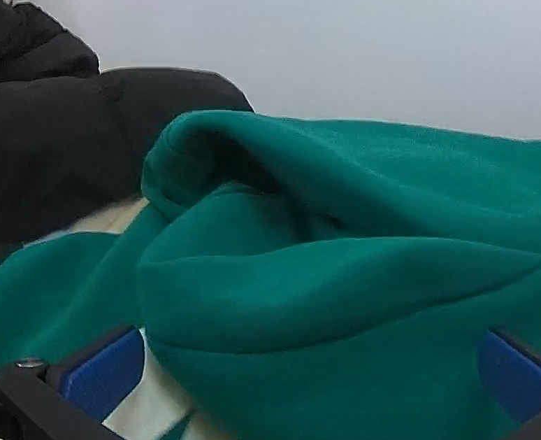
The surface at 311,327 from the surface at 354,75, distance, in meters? Around 1.475 m
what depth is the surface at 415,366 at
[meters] Around 0.141 m
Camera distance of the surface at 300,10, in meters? Around 1.466 m
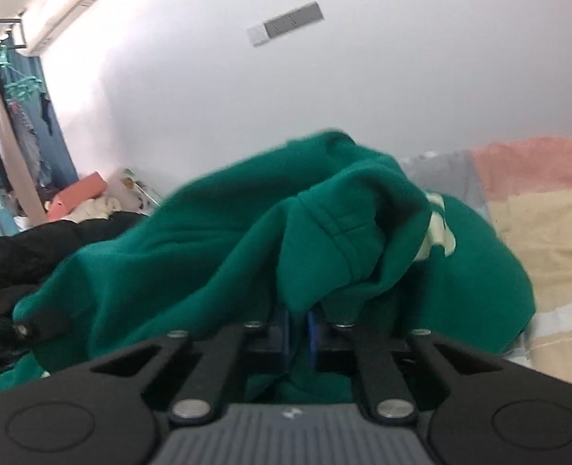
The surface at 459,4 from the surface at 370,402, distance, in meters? Around 1.638 m
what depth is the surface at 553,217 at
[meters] Around 0.305 m
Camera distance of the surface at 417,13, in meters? Around 1.204 m
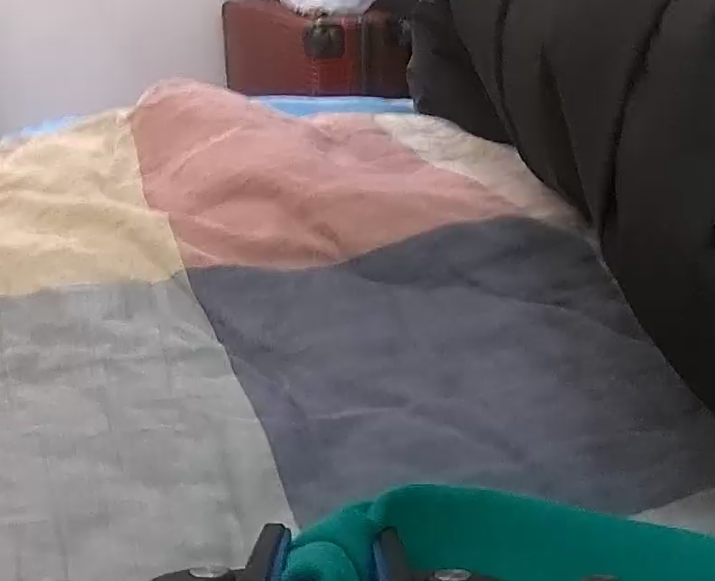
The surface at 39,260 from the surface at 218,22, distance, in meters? Around 2.269 m
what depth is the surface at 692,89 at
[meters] Around 0.224 m
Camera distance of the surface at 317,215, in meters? Around 0.344 m
